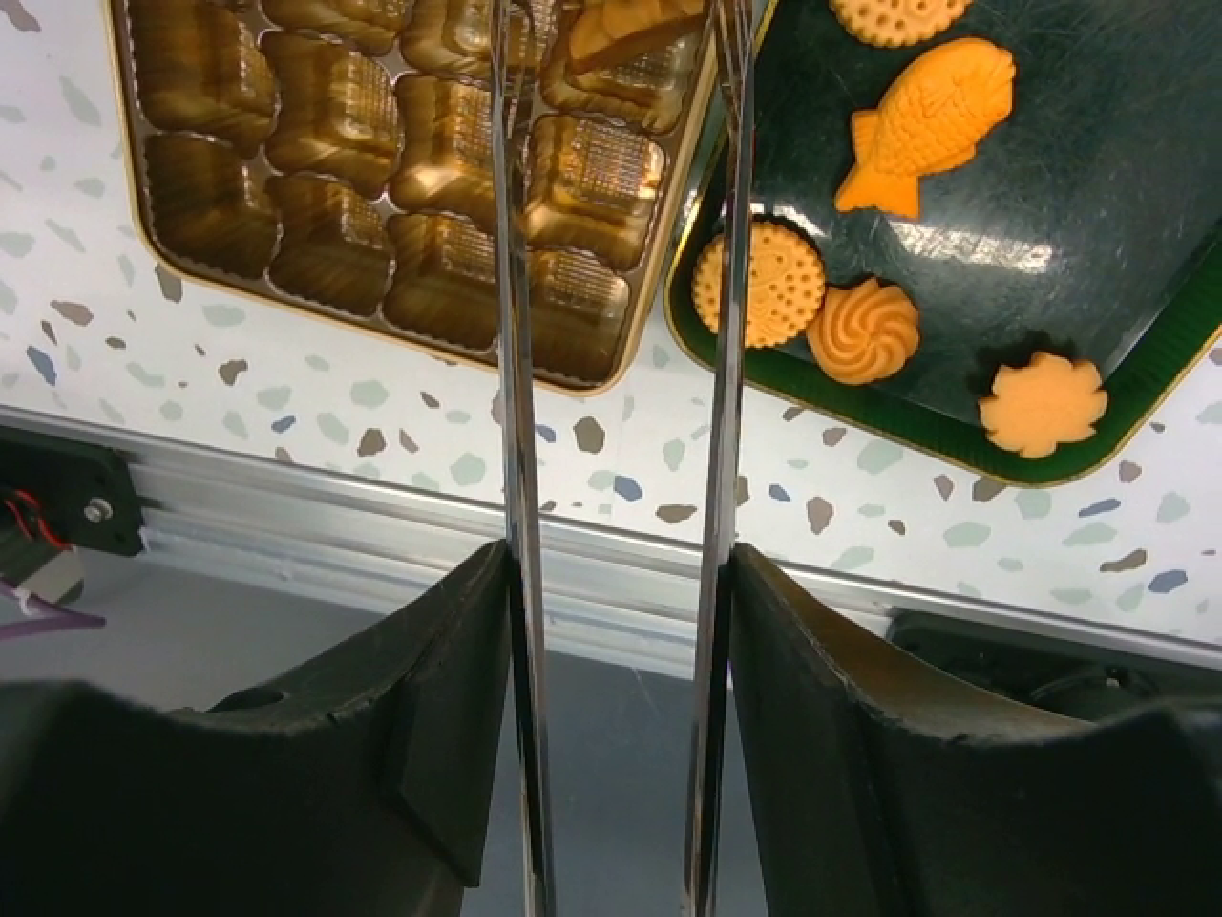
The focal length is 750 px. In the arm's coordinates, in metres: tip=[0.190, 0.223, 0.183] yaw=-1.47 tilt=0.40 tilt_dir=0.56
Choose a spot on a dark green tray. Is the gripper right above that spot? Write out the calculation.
Dark green tray: at (1066, 243)
Spot straight below the gripper: (701, 311)
Error right in the image ~ 0.127 m
Error up in the image ~ 0.027 m
Image right, in the arm's axes = (cos(yaw), sin(yaw)) = (cos(-1.47), sin(-1.47)) = (0.101, -0.995)
Image up, in the arm's axes = (-sin(yaw), cos(yaw)) = (0.995, 0.101)
Move = error right * image right + error up * image up = 0.127 * (0.101, -0.995) + 0.027 * (0.995, 0.101) = (0.040, -0.124) m
Target = tip + move = (0.190, 0.223) + (0.040, -0.124) = (0.230, 0.099) m
Distance to move = sqrt(0.040**2 + (-0.124)**2) = 0.130 m
Lined up (within 0.02 m)? 0.130 >= 0.02, so no
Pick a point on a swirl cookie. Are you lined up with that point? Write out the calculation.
Swirl cookie: at (863, 335)
Spot straight below the gripper: (701, 311)
Error right in the image ~ 0.061 m
Error up in the image ~ -0.006 m
Image right, in the arm's axes = (cos(yaw), sin(yaw)) = (cos(-1.47), sin(-1.47)) = (0.101, -0.995)
Image up, in the arm's axes = (-sin(yaw), cos(yaw)) = (0.995, 0.101)
Move = error right * image right + error up * image up = 0.061 * (0.101, -0.995) + (-0.006) * (0.995, 0.101) = (0.000, -0.061) m
Target = tip + move = (0.190, 0.223) + (0.000, -0.061) = (0.190, 0.162) m
Distance to move = sqrt(0.000**2 + (-0.061)**2) = 0.061 m
Lined up (within 0.02 m)? 0.061 >= 0.02, so no
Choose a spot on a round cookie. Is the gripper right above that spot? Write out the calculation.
Round cookie: at (909, 29)
Spot straight below the gripper: (701, 311)
Error right in the image ~ 0.061 m
Error up in the image ~ 0.093 m
Image right, in the arm's axes = (cos(yaw), sin(yaw)) = (cos(-1.47), sin(-1.47)) = (0.101, -0.995)
Image up, in the arm's axes = (-sin(yaw), cos(yaw)) = (0.995, 0.101)
Move = error right * image right + error up * image up = 0.061 * (0.101, -0.995) + 0.093 * (0.995, 0.101) = (0.099, -0.051) m
Target = tip + move = (0.190, 0.223) + (0.099, -0.051) = (0.289, 0.172) m
Distance to move = sqrt(0.099**2 + (-0.051)**2) = 0.111 m
Lined up (within 0.02 m)? 0.111 >= 0.02, so no
